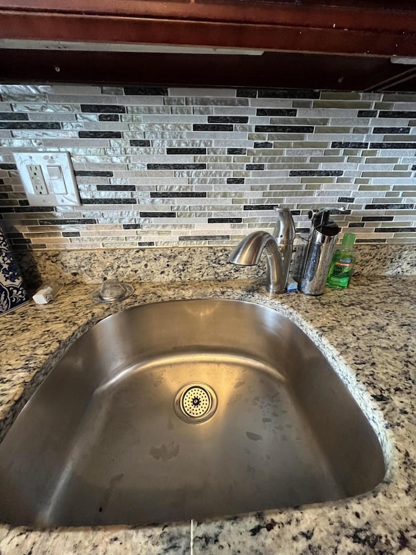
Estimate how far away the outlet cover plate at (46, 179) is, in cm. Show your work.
Opposite edges: (13, 153), (80, 205)
True size ~ 21.4 cm
Size in pixels = sqrt((80 - 13)**2 + (205 - 153)**2) = 85 px
Focal length ~ 280 px
Depth = focal length * true size / size in pixels = 280 * 21.4 / 85 = 70.5 cm
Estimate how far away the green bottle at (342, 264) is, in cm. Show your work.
Opposite edges: (351, 233), (336, 288)
True size ~ 17.1 cm
Size in pixels = sqrt((351 - 336)**2 + (288 - 233)**2) = 57 px
Depth = focal length * true size / size in pixels = 280 * 17.1 / 57 = 84.0 cm
